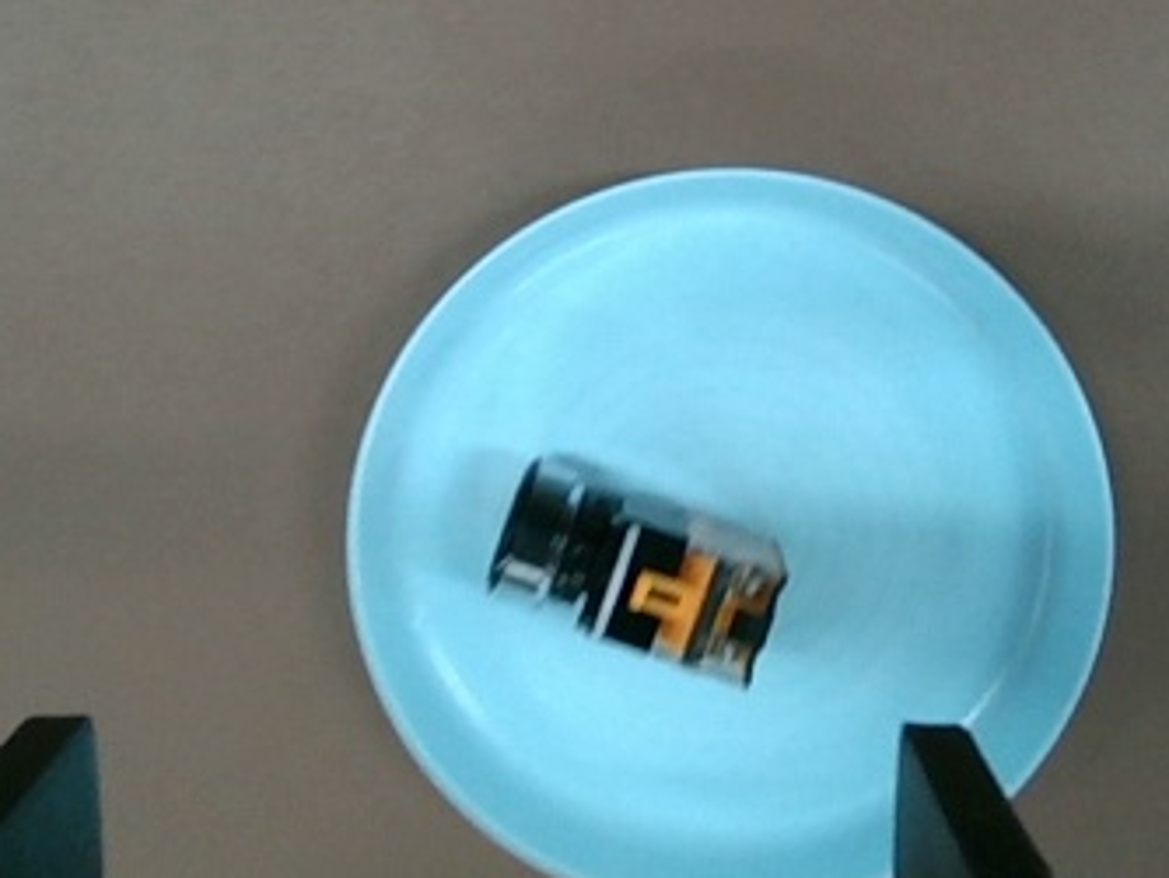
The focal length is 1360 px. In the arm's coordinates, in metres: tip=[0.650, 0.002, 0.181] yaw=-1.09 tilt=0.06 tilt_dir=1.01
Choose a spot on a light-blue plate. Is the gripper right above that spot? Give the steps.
Light-blue plate: at (768, 348)
Where the gripper would land: (558, 522)
Error right in the picture ≈ 0.053 m
Error up in the picture ≈ 0.038 m
Picture right, in the arm's axes = (cos(yaw), sin(yaw)) = (cos(-1.09), sin(-1.09)) = (0.462, -0.887)
Picture up, in the arm's axes = (-sin(yaw), cos(yaw)) = (0.887, 0.462)
Move = error right · picture right + error up · picture up = 0.053 · (0.462, -0.887) + 0.038 · (0.887, 0.462) = (0.058, -0.029) m
Goal = tip + move = (0.650, 0.002) + (0.058, -0.029) = (0.708, -0.027) m
Distance to move = √(0.058² + (-0.029)²) = 0.065 m
Lined up (within 0.02 m)? 0.065 ≥ 0.02, so no
